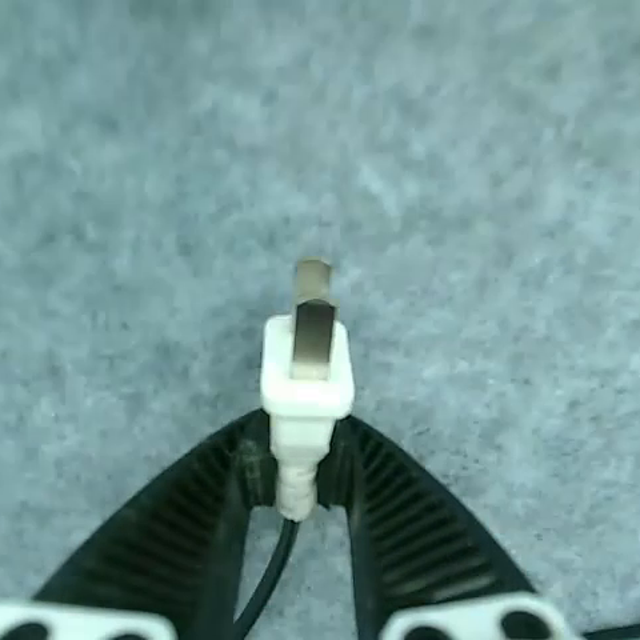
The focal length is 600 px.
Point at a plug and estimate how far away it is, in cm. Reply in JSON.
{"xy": [308, 376], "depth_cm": 9.4}
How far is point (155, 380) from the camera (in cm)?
12.8
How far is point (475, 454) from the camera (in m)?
0.135
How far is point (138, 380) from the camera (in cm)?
12.8
